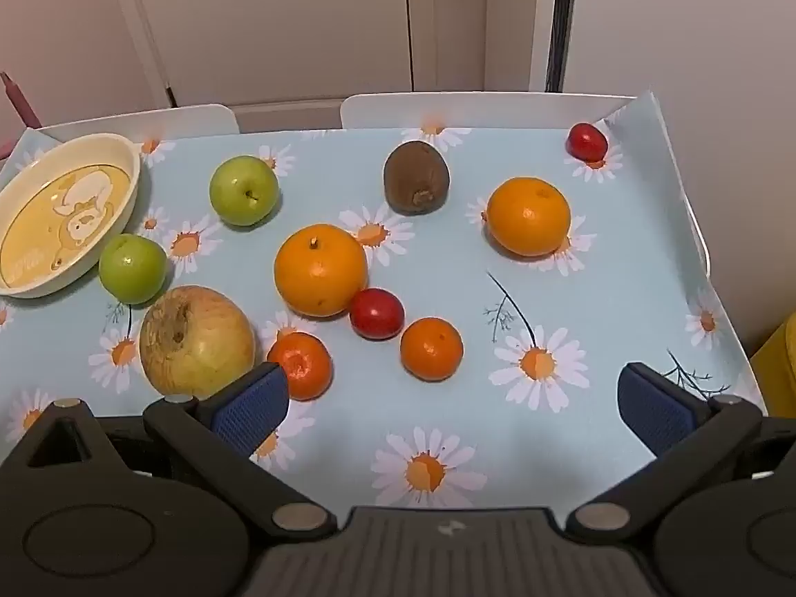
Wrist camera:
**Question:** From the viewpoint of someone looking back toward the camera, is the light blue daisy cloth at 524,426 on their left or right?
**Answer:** left

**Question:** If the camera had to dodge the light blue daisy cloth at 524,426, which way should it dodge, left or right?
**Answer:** left

